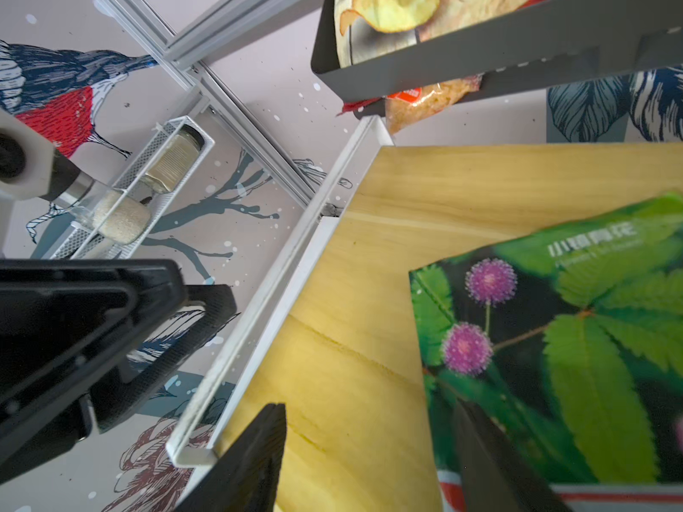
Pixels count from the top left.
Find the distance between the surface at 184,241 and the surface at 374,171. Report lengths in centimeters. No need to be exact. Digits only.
53

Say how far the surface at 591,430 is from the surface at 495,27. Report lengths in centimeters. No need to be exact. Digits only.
17

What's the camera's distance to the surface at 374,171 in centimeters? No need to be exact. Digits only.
20

